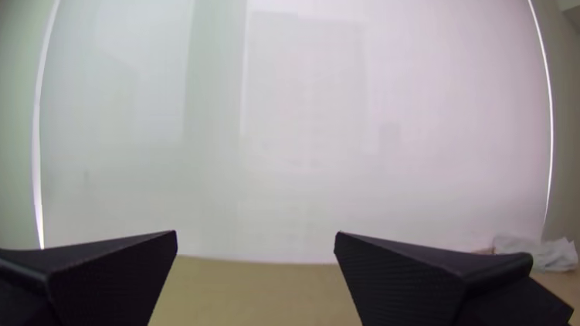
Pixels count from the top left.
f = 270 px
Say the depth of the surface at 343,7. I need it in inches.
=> 22.8 inches.
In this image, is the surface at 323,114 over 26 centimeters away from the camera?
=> Yes.
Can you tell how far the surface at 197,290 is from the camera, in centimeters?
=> 41.0 centimeters.
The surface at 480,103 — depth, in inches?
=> 25.4 inches.
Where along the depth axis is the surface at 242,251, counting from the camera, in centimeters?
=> 57.0 centimeters.
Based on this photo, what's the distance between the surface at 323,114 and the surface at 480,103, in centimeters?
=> 52.3 centimeters.
